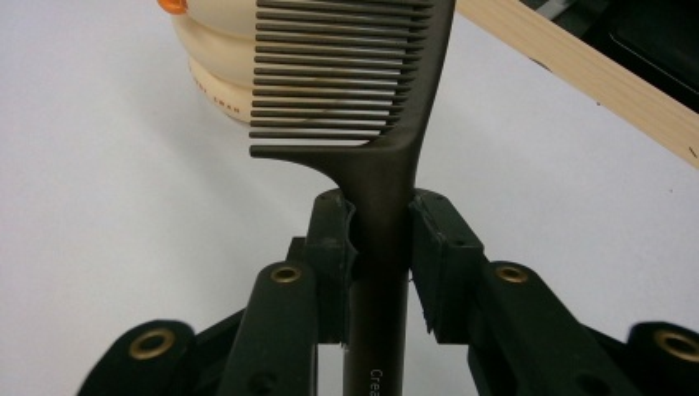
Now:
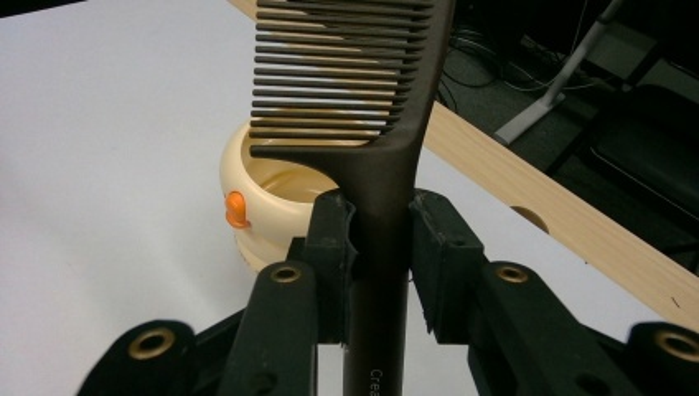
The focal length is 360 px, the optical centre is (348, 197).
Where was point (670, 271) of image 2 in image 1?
[692, 121]
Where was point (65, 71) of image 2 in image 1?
out of view
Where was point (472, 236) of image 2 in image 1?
on the gripper
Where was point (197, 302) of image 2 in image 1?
[151, 135]
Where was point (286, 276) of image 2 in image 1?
on the gripper
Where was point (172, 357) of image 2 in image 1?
on the gripper
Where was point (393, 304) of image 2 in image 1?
on the gripper
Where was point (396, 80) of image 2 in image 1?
moved
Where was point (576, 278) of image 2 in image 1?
[587, 118]
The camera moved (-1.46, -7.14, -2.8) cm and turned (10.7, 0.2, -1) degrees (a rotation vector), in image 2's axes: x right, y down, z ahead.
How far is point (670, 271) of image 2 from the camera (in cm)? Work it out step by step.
In image 1: (692, 121)
Lens distortion: small
With the camera's turn undone = (692, 121) rotated by (-10.7, -0.2, 1) degrees = (683, 195)
Shift in y = 195 - 271 = -76 px
Pixels from centre = 195 - 197 = -2 px
Depth = (focal length * move down - pixels from centre * move ahead) / shift = (360 * (-7.14) - (-2) * (-2.8)) / (-76) = (-2570.4 - 5.6) / (-76) = -2576 / (-76) = 33.9 cm
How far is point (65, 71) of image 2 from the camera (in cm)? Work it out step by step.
In image 1: out of view, so can't triangulate
Depth by eye ≈ 36.3 cm
